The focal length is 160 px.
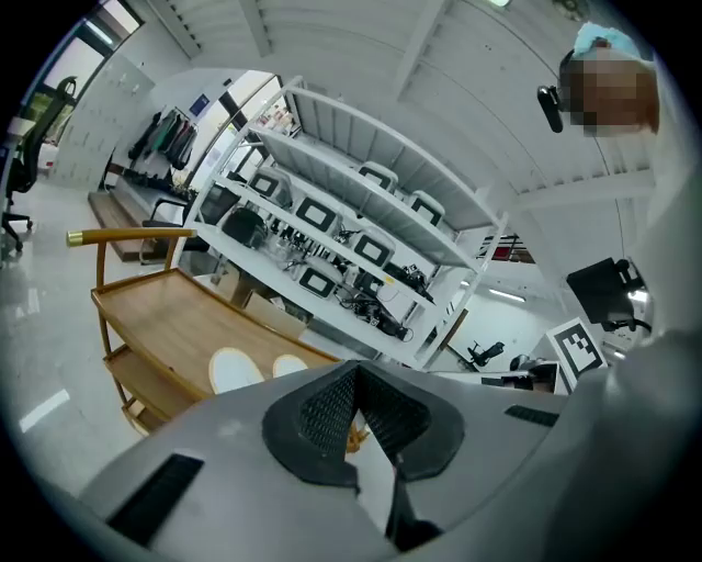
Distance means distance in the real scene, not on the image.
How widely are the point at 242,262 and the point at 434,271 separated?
5.461 ft

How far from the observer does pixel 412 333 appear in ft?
4.542

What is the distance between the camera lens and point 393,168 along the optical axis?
4.049 feet

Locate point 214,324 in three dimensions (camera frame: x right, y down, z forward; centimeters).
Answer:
(-35.2, 11.2, 33.2)

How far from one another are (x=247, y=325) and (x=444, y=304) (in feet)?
5.177

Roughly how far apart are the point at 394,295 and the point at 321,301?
858mm

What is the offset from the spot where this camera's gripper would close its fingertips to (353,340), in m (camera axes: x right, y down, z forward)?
(-0.031, 0.572, 1.520)

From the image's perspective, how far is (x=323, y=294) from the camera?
1.172 meters

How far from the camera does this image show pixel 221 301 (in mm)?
410

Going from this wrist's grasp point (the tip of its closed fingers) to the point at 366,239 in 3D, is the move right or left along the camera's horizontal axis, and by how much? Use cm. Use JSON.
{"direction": "right", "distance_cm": 6.6}

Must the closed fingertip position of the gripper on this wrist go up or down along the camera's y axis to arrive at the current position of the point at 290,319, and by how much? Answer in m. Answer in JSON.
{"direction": "down", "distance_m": 0.201}

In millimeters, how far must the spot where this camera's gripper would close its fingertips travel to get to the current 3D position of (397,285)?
913

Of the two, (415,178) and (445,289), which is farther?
(445,289)

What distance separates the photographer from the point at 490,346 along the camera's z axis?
3520 mm

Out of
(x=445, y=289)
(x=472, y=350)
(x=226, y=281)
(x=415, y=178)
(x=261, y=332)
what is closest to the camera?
(x=261, y=332)

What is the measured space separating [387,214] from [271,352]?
1.153m

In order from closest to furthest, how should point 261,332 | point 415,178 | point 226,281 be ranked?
point 261,332 < point 226,281 < point 415,178

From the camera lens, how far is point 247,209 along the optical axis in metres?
1.105

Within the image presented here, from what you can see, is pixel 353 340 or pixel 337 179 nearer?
pixel 337 179

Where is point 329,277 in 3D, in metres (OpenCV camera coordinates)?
(-0.185, -0.016, 1.150)

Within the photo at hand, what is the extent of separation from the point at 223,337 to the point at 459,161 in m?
2.349

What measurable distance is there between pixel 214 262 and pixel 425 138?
8.378ft

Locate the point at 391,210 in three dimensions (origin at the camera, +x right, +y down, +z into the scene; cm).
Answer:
(24.1, -47.9, 108.3)

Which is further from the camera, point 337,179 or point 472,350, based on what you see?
point 472,350

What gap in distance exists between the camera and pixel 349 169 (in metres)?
0.865

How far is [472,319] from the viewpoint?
4.345 meters

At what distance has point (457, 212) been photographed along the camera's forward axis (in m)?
1.265
